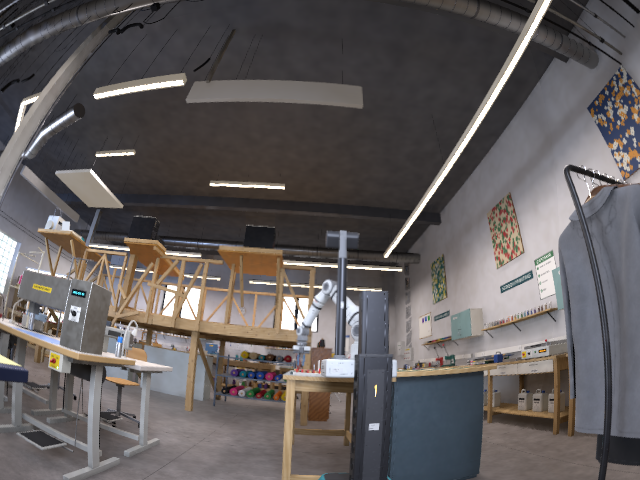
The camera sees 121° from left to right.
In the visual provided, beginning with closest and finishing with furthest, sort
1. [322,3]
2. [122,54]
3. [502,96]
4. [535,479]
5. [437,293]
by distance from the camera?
[535,479] → [322,3] → [122,54] → [502,96] → [437,293]

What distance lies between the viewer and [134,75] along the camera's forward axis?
374.2cm

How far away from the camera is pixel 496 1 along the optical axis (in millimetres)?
2467

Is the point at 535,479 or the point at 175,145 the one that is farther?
the point at 175,145

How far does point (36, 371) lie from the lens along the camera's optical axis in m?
3.026

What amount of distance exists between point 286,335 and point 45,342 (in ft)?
11.072

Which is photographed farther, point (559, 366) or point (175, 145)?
point (175, 145)

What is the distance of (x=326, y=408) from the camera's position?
170.19 inches

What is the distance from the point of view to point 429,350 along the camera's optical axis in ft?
23.894

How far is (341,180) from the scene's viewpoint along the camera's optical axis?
6.436 m

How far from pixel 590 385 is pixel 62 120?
6.174m

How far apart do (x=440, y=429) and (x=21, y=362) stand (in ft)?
9.986

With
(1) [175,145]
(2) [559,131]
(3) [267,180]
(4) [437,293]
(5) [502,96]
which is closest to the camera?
(2) [559,131]

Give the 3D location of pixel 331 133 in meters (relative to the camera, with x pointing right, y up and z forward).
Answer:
(0.202, 1.869, 5.116)

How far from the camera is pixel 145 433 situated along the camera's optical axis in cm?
185.0

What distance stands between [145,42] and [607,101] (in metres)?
6.078

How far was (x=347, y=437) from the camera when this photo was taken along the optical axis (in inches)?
108.15

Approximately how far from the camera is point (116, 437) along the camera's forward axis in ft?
6.066

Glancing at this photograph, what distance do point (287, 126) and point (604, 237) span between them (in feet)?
16.261

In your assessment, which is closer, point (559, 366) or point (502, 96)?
point (559, 366)

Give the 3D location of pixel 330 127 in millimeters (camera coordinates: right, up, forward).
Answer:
(180, 1930, 4978)

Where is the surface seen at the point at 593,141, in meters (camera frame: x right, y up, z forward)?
(3.335, 1.201, 2.505)

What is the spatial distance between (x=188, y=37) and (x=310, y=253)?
6363 millimetres
